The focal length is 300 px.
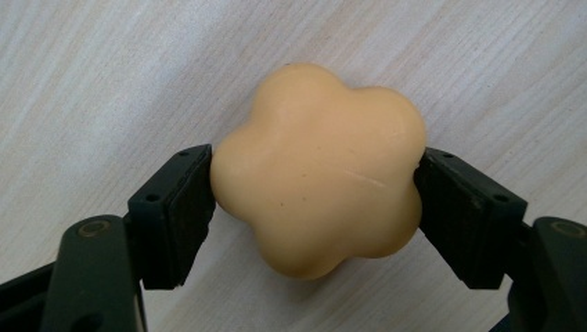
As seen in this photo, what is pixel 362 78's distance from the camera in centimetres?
11.0

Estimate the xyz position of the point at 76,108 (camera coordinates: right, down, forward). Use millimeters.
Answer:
(-82, -22, 113)

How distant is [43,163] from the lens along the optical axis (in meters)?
0.117

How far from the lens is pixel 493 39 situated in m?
0.108

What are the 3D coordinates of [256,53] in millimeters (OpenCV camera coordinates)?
(-13, -41, 109)

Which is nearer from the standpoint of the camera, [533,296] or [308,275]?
[533,296]

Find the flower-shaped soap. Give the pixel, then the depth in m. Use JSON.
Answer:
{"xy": [319, 170], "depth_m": 0.075}

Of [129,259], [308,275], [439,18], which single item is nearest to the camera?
[129,259]

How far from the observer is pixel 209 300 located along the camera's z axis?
124 mm

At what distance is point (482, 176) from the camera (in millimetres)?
77

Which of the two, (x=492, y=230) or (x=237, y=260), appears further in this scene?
(x=237, y=260)

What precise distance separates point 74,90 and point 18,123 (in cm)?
2.6

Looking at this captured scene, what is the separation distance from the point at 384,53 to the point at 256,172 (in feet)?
0.224

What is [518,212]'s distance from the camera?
0.066m

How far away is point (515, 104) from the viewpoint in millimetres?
111

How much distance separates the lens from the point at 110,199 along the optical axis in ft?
0.389

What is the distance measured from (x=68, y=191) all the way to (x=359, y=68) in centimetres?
12.2

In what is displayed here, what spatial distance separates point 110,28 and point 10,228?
0.090 metres
